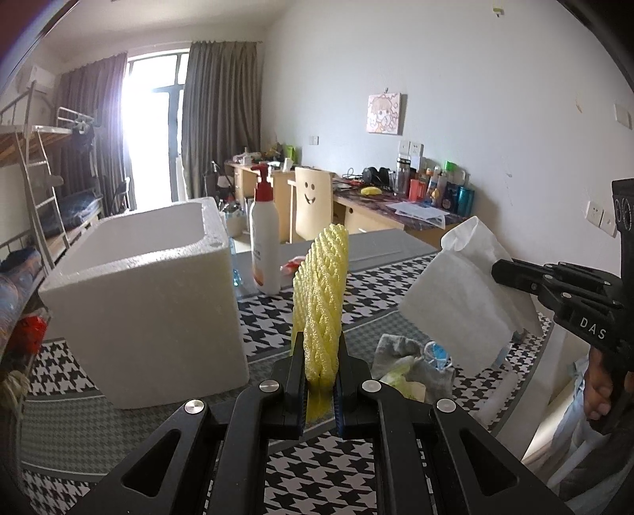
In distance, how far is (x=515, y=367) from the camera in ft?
0.842

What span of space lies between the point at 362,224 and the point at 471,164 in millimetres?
693

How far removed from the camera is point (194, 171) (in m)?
2.948

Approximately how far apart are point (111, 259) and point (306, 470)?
0.312m

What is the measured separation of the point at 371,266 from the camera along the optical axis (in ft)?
1.610

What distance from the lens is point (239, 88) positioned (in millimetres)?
2683

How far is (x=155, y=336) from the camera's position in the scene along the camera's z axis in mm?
155

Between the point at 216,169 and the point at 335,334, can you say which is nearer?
the point at 335,334

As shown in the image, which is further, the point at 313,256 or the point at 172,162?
the point at 172,162

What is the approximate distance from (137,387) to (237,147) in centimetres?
375.5

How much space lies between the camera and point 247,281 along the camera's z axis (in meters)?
0.412

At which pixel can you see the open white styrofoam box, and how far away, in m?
[151, 293], 0.139 m

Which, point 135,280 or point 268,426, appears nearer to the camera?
point 268,426

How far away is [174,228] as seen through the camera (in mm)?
260

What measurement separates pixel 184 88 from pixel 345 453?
156.91 inches

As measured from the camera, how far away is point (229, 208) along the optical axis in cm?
237.0

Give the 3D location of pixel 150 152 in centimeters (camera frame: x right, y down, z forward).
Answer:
(-245.4, -180.3, 259.0)

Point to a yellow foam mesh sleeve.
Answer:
[322,293]

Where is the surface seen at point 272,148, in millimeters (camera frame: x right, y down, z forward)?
(-568, -1541, 2625)
